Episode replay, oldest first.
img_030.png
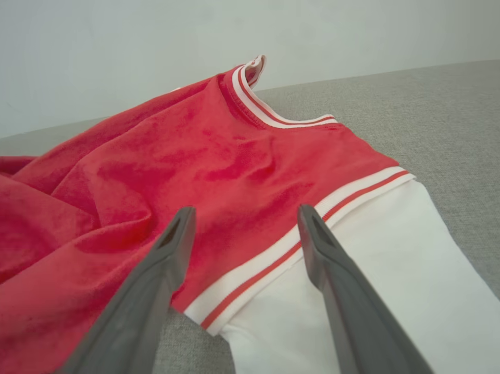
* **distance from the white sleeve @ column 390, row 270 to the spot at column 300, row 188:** 7.1 centimetres
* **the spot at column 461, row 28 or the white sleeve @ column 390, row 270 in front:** the white sleeve @ column 390, row 270
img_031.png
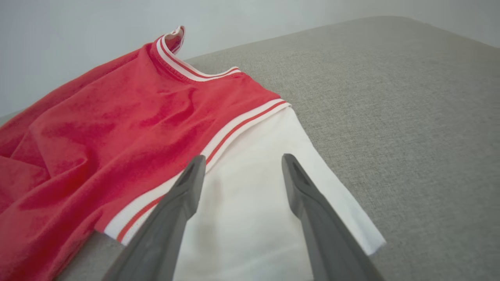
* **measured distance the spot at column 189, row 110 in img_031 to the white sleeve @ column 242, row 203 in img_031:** 10.7 centimetres
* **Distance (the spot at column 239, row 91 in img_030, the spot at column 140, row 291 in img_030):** 21.2 centimetres
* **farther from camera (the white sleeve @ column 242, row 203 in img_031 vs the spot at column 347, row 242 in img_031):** the white sleeve @ column 242, row 203 in img_031
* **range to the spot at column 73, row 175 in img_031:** 14.0 centimetres
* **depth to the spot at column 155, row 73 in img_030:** 56.2 centimetres
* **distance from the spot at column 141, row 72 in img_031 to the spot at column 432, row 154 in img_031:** 27.5 centimetres
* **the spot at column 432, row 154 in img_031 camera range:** 12.1 centimetres
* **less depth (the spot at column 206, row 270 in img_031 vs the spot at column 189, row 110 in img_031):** the spot at column 206, row 270 in img_031
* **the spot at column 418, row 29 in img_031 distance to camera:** 26.1 centimetres
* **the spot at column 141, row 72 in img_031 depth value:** 21.1 centimetres
